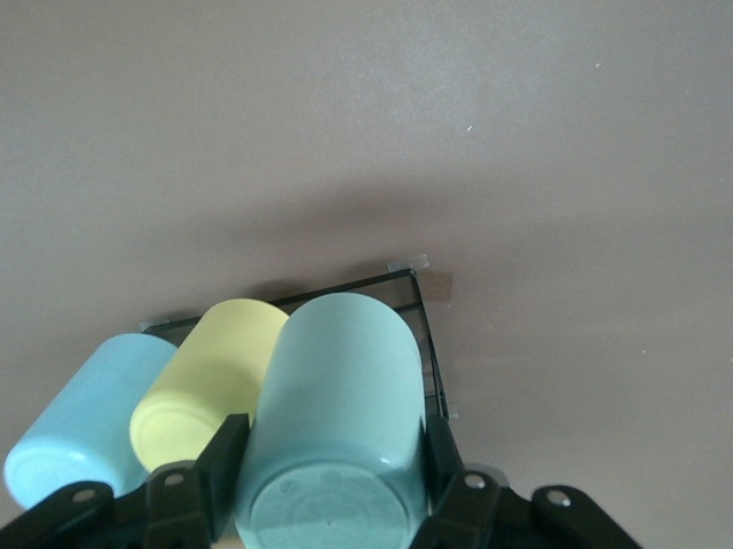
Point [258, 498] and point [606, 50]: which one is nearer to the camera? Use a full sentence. Measured from the camera, the closer of point [258, 498] and point [606, 50] is point [258, 498].
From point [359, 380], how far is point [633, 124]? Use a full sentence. Point [359, 380] and point [633, 124] sit about 27.1 centimeters from each other.
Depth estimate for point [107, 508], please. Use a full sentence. Point [107, 508] appears at a camera distance of 10.4 centimeters.
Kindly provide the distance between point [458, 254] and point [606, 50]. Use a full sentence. The distance of point [458, 254] from point [606, 50] is about 16.3 centimeters.
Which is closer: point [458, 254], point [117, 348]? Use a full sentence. Between point [458, 254] and point [117, 348], the lens is nearest to point [117, 348].
